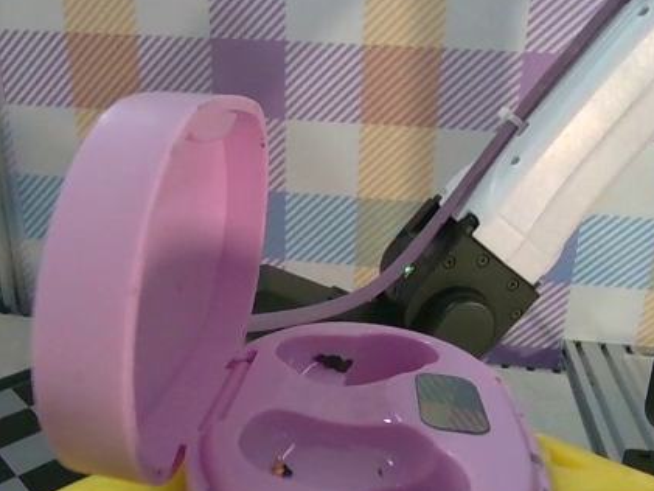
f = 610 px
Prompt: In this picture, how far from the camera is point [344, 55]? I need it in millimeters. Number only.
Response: 681

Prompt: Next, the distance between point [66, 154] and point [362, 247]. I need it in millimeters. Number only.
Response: 390

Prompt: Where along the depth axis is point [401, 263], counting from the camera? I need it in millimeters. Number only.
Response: 319

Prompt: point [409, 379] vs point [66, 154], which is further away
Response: point [66, 154]

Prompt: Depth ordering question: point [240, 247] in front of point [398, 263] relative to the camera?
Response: Yes.

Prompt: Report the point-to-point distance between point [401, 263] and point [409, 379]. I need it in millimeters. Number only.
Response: 242

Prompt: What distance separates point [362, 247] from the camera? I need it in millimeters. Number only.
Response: 752

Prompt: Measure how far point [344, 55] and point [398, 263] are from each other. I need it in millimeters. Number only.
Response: 424

